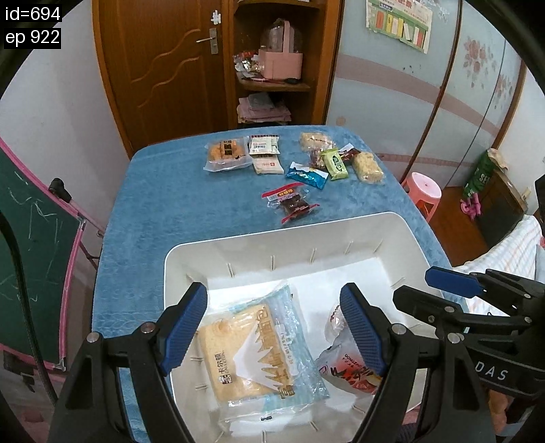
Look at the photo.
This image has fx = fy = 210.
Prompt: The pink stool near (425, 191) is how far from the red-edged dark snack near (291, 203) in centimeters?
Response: 111.5

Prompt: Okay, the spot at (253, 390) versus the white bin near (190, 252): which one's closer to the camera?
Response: spot at (253, 390)

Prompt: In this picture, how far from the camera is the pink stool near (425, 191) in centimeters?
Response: 99.6

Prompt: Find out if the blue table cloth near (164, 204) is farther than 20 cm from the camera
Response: yes

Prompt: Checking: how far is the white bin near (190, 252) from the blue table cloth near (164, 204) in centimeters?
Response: 19.2

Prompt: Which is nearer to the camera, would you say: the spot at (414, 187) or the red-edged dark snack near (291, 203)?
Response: red-edged dark snack near (291, 203)

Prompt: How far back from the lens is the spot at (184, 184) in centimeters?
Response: 40.0

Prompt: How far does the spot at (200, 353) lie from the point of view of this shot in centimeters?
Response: 21.5

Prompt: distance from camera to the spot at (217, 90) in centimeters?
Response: 114.4

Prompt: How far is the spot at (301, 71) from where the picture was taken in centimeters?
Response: 76.6

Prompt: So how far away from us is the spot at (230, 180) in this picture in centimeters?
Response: 41.0

